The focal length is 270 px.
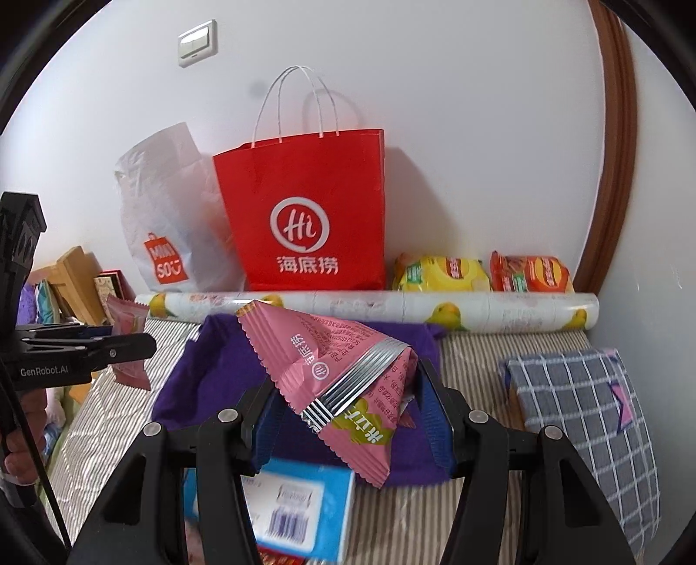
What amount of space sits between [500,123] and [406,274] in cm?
31.4

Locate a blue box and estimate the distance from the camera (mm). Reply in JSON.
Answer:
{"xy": [300, 509], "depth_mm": 161}

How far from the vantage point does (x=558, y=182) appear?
1.195 feet

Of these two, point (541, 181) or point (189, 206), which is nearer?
point (189, 206)

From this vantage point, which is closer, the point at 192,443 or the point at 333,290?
the point at 192,443

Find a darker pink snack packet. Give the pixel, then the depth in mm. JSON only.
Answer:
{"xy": [331, 361], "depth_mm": 89}

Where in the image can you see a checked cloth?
[579,400]

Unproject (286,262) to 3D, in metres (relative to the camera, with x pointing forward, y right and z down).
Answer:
(0.399, -0.102, -0.050)

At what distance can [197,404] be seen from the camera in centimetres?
29.8

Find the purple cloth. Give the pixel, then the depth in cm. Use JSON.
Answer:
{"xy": [196, 383], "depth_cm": 31.7}

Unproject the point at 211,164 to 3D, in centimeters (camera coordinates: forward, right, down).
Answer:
(36.6, -23.9, -22.0)

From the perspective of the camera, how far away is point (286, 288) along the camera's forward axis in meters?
0.430

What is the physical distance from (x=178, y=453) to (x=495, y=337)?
1.387 ft

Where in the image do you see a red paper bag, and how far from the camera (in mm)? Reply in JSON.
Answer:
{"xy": [305, 209], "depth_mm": 335}

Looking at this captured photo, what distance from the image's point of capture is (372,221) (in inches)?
13.41

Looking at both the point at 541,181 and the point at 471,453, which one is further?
the point at 541,181

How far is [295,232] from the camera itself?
36.1 centimetres

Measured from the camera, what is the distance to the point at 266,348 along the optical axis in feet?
0.295

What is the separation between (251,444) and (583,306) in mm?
483

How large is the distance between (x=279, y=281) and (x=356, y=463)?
0.374 metres

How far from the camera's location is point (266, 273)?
41.7 centimetres

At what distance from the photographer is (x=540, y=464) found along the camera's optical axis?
1.93 inches
